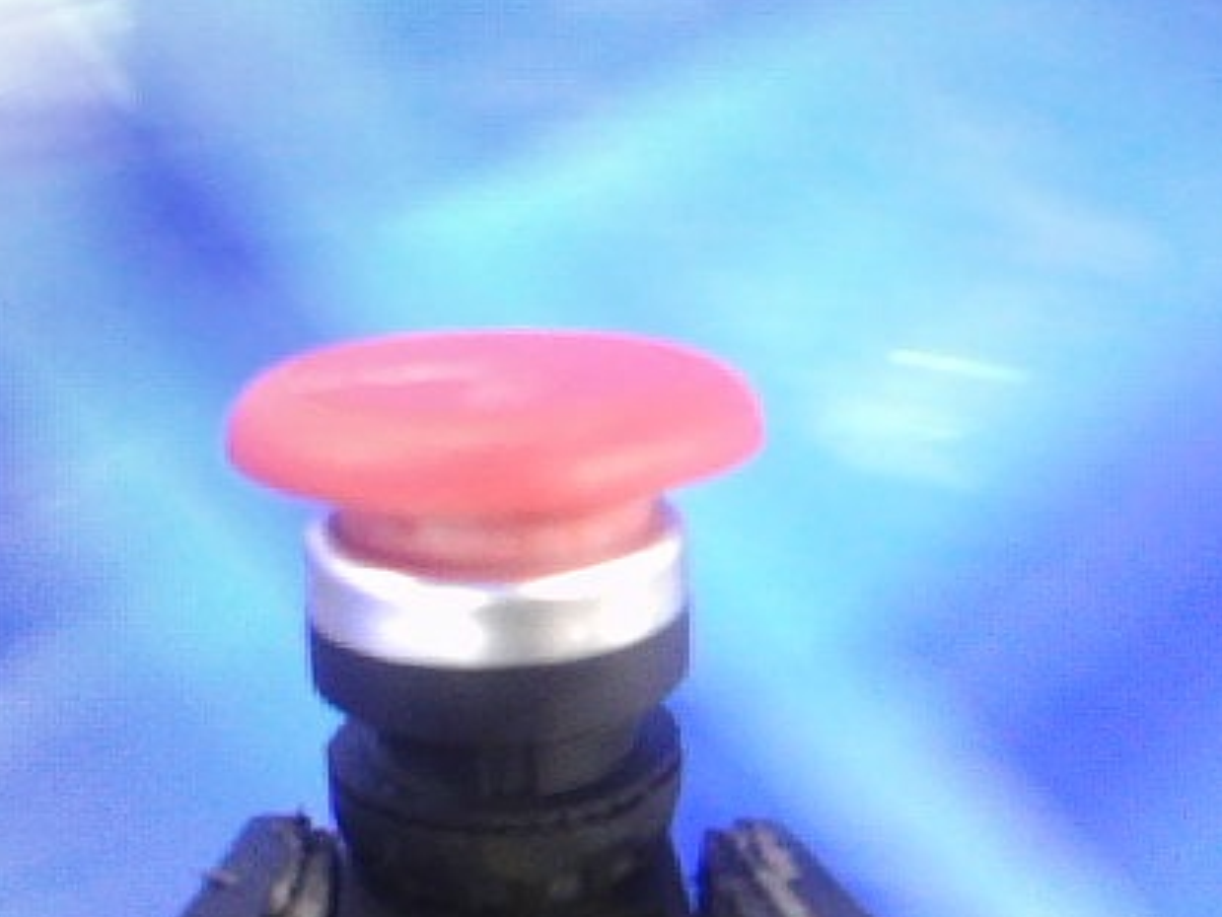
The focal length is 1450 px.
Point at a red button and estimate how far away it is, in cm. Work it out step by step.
Pixel: (516, 448)
Edges: (232, 452), (750, 452)
Apparent span = 750 - 232 = 518 px
Actual span ≈ 3.9 cm
Distance from the camera = focal length × actual span / apparent span = 1450 × 3.9 / 518 = 10.9 cm
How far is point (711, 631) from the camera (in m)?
0.20
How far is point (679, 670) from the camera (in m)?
0.12
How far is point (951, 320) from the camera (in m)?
0.44
